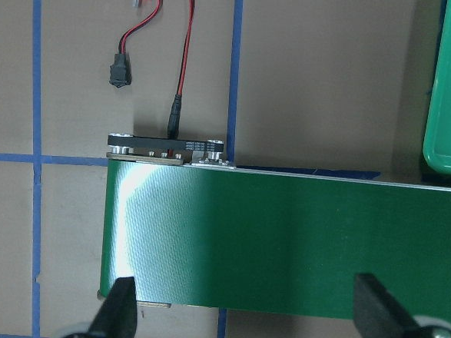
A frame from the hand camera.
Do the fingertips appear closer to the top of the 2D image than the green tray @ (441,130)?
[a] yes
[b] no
b

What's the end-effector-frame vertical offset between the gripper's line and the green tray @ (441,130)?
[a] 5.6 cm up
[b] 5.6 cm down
a

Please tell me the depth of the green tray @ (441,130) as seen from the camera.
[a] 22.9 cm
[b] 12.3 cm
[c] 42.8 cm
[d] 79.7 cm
c

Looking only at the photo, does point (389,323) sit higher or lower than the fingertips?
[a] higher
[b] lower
b

